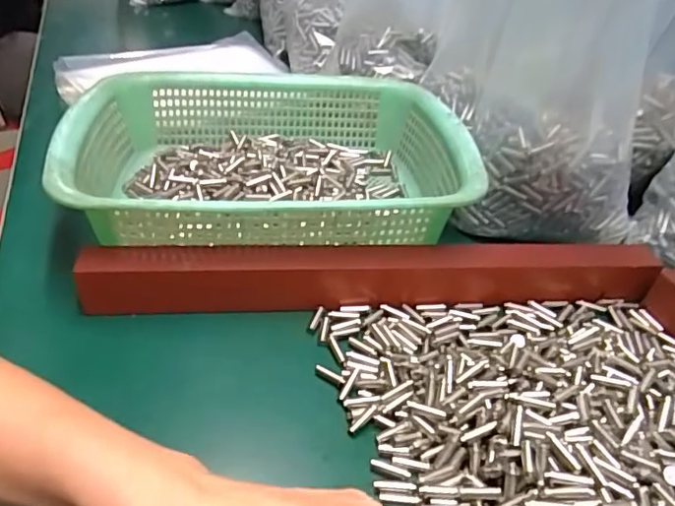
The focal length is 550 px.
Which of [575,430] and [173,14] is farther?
[173,14]

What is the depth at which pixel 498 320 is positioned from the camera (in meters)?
0.380

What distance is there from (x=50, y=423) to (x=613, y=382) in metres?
0.292

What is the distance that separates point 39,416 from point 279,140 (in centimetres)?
35.3

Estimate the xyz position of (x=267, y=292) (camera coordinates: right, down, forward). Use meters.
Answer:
(-0.047, 0.027, 0.367)

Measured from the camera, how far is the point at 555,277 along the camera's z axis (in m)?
0.391

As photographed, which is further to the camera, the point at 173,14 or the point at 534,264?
the point at 173,14

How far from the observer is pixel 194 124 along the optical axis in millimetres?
519

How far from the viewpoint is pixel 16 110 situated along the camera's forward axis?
118.1 centimetres

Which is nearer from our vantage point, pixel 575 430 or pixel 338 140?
pixel 575 430

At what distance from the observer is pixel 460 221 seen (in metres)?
0.463

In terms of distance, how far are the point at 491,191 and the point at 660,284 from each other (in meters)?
0.135

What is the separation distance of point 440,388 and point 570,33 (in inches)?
12.80

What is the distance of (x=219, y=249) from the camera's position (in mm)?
365

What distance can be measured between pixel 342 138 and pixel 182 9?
55.5 centimetres

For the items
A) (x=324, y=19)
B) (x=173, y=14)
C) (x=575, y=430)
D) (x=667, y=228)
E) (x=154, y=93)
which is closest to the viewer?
(x=575, y=430)

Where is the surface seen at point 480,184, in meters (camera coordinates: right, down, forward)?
(0.096, -0.046, 0.368)

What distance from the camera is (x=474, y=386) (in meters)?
0.312

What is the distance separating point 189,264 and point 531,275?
234 millimetres

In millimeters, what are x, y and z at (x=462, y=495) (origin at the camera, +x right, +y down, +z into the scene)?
(61, 118, 267)

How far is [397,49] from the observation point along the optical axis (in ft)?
1.836

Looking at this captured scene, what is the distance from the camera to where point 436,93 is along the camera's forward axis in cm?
50.5

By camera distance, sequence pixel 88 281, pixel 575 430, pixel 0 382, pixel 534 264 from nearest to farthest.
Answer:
pixel 0 382 < pixel 575 430 < pixel 88 281 < pixel 534 264
